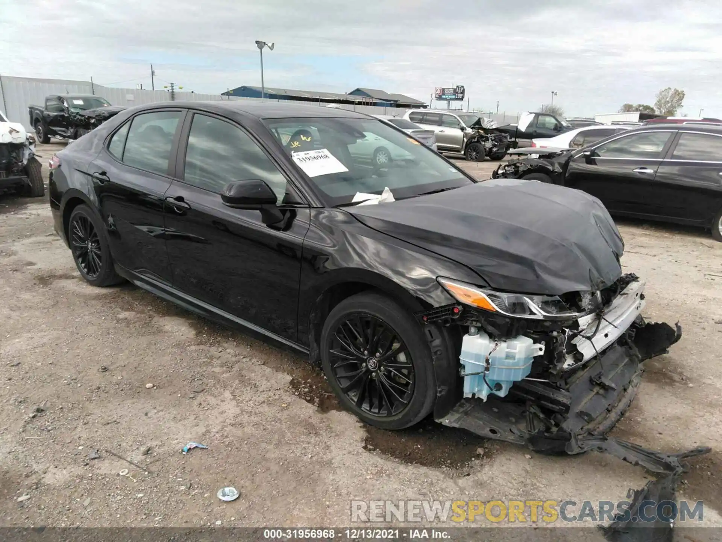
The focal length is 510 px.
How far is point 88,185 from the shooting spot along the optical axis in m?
4.27

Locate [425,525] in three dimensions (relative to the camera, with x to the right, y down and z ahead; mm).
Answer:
(279, 1099, 2193)

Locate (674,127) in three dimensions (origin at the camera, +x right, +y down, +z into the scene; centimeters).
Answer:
(459, -210, 744)

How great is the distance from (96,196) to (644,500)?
426 centimetres

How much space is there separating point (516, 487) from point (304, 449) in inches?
42.0

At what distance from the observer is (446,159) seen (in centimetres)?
419

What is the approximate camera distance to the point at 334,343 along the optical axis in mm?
2826

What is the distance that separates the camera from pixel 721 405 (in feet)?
10.2

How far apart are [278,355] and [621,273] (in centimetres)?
231

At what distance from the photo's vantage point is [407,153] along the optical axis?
147 inches

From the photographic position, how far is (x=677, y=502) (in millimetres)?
2285

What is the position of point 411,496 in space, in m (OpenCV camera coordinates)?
(0.24, 1.04, 2.35)

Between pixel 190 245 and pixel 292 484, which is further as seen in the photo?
pixel 190 245

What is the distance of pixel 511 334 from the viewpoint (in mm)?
2252

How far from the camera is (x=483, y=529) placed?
85.4 inches

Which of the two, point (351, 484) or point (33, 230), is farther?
point (33, 230)

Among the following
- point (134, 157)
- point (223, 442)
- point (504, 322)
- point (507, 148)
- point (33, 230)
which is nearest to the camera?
point (504, 322)

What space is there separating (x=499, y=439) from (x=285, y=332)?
1.39 meters

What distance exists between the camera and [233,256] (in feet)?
10.4

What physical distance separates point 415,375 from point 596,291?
1019mm

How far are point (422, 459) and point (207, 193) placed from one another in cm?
210

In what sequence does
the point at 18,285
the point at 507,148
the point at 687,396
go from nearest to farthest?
the point at 687,396 < the point at 18,285 < the point at 507,148

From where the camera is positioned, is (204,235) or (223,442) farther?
(204,235)
